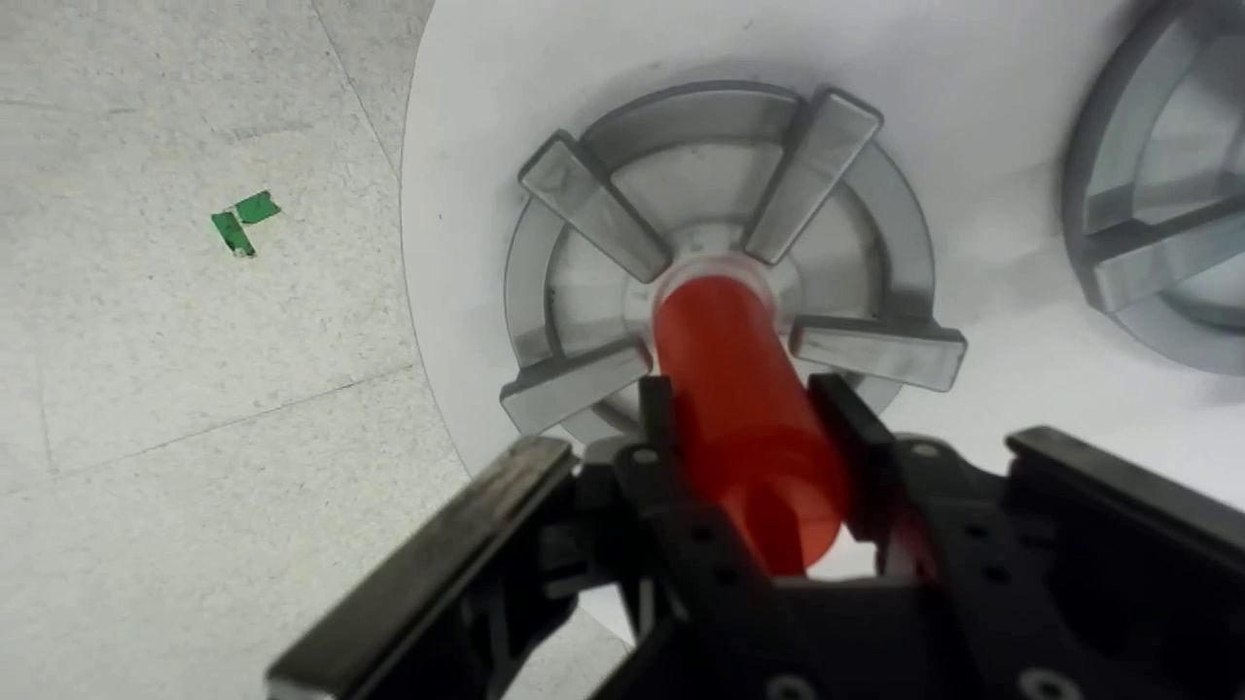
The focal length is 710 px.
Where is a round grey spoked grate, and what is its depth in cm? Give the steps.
Pixel: (693, 183)
Edge pixels: (506, 278), (927, 231)
Span in the image = sqrt((927 - 506)^2 + (278 - 231)^2) = 424 px
Physical span: about 12.6 cm
Depth = focal length * physical span / span in the image = 710 * 12.6 / 424 = 21.1 cm
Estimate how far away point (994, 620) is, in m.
0.080
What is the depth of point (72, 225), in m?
0.736
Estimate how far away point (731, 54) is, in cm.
19.8
